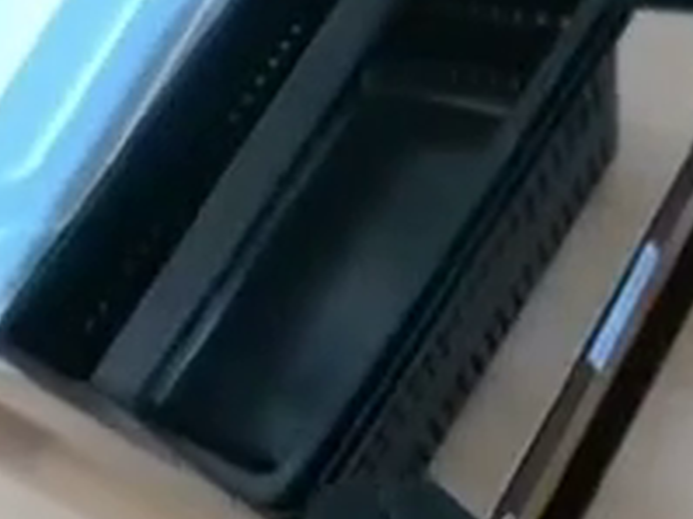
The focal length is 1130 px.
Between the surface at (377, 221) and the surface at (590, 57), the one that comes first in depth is the surface at (590, 57).
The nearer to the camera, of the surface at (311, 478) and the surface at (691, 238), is the surface at (311, 478).
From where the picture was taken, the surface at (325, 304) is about three hundred forty millimetres away.
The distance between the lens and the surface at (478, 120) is three hundred forty-five millimetres.
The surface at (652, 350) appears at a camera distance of three hundred thirty-eight millimetres.
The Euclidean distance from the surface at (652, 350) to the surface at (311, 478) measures one hundred forty-two millimetres.
